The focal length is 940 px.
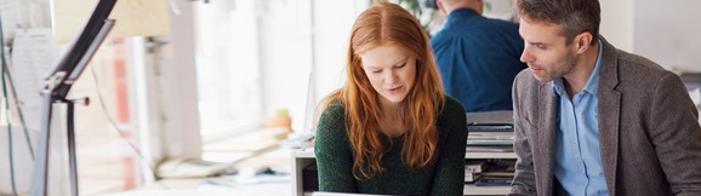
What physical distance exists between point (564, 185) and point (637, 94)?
0.30m

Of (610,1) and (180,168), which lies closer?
(180,168)

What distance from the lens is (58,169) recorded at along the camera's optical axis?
3.00 metres

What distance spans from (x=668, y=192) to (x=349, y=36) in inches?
31.2

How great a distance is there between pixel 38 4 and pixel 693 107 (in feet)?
6.39

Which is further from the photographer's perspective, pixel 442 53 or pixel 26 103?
pixel 442 53

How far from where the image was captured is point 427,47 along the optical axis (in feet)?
7.25

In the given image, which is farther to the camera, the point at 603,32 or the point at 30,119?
the point at 603,32

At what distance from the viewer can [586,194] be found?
206 centimetres

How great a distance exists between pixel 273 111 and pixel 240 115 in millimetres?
225

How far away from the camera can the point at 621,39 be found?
5733 millimetres

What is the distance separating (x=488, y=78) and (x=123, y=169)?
1558 mm

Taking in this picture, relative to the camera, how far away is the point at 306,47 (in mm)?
5687

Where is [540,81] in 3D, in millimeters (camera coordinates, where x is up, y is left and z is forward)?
(37, -427, 2109)

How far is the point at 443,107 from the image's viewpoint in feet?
7.26

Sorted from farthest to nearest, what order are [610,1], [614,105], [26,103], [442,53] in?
[610,1] > [442,53] > [26,103] > [614,105]

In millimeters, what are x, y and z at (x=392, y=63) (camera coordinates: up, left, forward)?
(78, -94, 2109)

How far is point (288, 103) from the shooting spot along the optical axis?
6067 mm

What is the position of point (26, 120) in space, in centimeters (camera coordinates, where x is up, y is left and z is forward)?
(-6, 92, 265)

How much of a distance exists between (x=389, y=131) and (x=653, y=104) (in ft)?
2.03

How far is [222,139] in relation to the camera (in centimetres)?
526

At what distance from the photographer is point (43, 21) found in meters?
2.92

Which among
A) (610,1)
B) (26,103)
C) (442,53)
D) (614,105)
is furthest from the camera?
(610,1)
